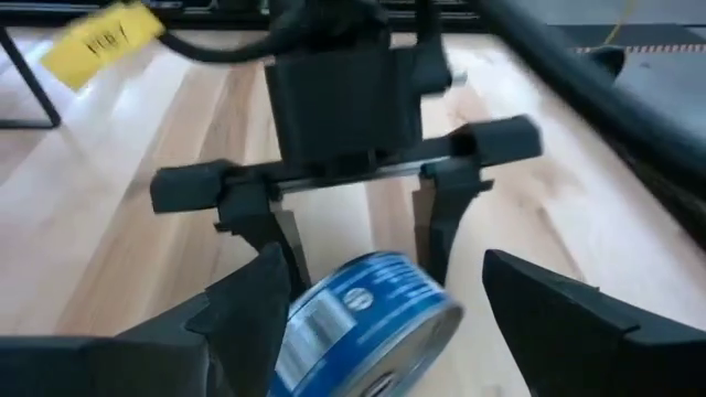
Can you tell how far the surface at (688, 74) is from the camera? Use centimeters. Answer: 245.5cm, roughly.
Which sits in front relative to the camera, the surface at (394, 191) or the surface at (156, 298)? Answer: the surface at (156, 298)
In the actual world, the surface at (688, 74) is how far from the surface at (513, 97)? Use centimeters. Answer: I'd say 306.0cm.
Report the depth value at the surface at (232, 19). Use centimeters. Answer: 45.1cm.
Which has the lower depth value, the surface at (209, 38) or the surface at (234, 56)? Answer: Looks like the surface at (234, 56).
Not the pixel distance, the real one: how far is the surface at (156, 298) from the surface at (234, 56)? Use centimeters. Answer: Just about 14.5cm.
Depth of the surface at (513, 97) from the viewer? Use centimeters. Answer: It's about 37.9cm away.
